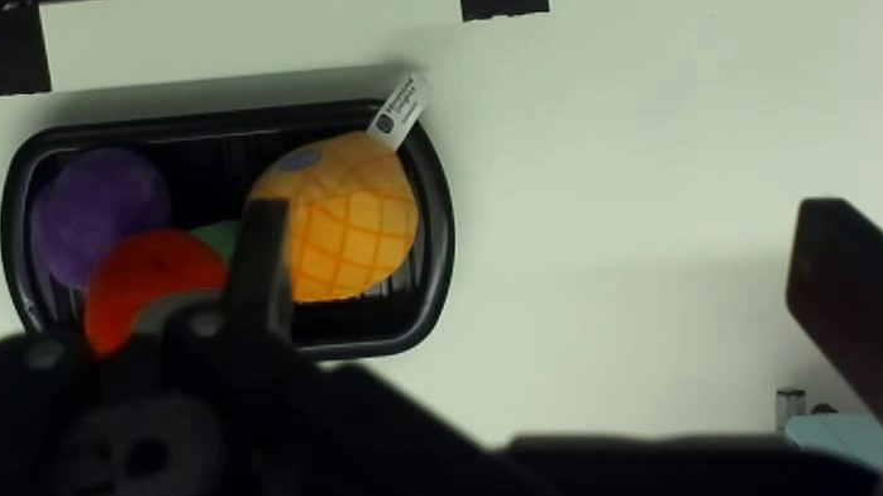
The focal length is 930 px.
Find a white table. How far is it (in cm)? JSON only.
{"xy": [619, 111], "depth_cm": 54.3}
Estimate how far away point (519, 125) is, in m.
0.545
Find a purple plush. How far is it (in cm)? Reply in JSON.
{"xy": [100, 213], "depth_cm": 48.9}
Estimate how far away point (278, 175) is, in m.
0.485
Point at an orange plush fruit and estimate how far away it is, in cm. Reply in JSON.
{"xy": [353, 225], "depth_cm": 46.7}
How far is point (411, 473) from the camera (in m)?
0.084
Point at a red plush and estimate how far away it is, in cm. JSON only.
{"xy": [151, 267], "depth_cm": 45.4}
